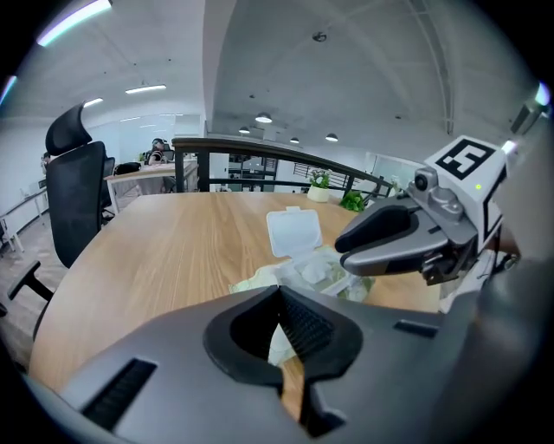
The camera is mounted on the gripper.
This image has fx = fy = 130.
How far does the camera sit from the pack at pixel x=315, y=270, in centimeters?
It's about 14.5 cm away.
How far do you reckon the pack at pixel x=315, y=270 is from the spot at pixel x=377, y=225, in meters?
I'd say 0.093 m.
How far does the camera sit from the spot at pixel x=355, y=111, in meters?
Somewhere near 3.289 m.
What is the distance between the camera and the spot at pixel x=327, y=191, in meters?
The depth is 0.694 m.
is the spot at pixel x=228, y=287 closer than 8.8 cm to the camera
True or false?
false
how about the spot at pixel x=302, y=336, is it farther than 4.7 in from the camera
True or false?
false
